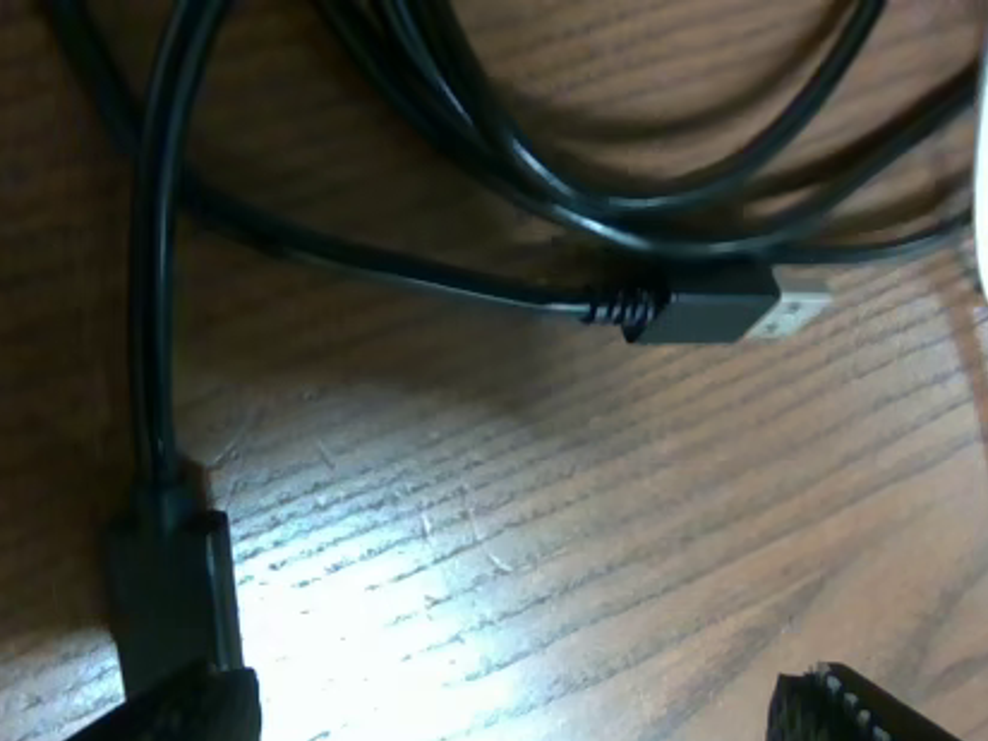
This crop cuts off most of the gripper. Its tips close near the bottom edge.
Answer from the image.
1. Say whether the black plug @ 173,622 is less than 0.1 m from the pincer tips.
Yes.
